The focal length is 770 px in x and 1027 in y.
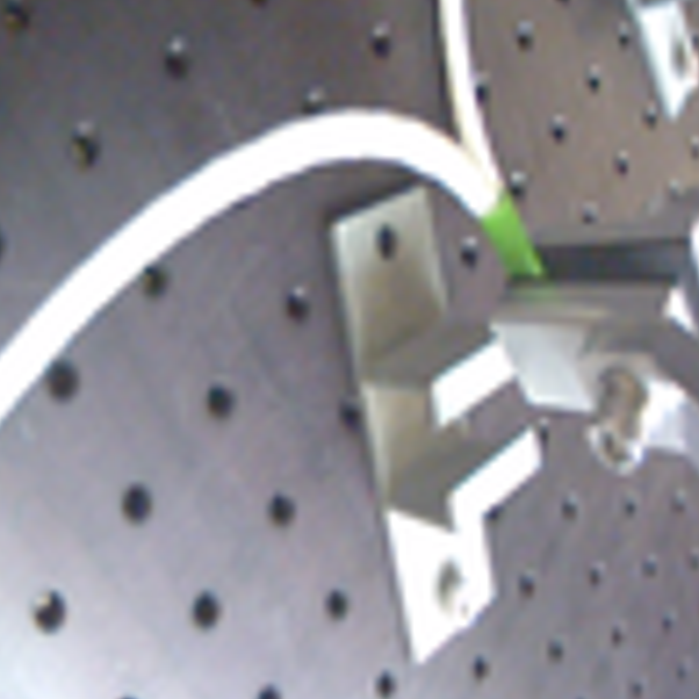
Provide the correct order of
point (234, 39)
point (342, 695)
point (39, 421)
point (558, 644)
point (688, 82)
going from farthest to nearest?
point (688, 82) > point (558, 644) > point (342, 695) > point (234, 39) > point (39, 421)

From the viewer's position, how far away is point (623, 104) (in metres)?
0.245

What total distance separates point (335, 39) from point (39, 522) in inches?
4.13

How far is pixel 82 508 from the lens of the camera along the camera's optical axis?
14.4 cm

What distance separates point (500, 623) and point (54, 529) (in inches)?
5.09

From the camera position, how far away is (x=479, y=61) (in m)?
0.204

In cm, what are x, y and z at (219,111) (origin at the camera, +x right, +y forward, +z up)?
(-2.8, 16.0, 3.8)

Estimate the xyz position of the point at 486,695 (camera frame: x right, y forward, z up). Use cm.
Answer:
(3.9, 21.2, -7.5)

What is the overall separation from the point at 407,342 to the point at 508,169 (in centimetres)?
5.4

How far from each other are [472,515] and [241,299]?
6.2 centimetres

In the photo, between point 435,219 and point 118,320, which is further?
point 435,219

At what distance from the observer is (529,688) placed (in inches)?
8.79

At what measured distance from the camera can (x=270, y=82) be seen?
0.167m

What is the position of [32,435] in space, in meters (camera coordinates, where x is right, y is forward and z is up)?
(-0.060, 0.138, -0.013)

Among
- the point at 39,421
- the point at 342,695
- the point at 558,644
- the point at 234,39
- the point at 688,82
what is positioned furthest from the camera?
the point at 688,82

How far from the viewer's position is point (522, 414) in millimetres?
217

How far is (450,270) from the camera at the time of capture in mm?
200

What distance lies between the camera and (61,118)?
0.140m

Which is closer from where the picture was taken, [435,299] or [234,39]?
[234,39]

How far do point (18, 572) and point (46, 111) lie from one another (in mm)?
67

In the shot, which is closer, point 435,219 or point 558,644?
point 435,219

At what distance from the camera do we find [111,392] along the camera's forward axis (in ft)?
0.484

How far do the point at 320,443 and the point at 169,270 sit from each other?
4.7cm
